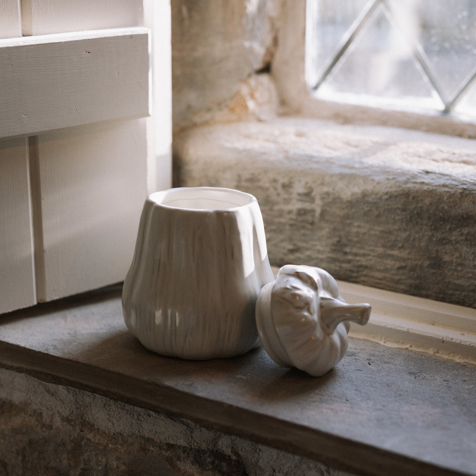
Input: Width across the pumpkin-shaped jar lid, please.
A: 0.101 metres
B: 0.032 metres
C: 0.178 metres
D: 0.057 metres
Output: A
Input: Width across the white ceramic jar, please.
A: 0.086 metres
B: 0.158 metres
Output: B
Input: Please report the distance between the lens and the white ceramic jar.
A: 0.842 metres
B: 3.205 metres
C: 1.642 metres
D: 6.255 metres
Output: A
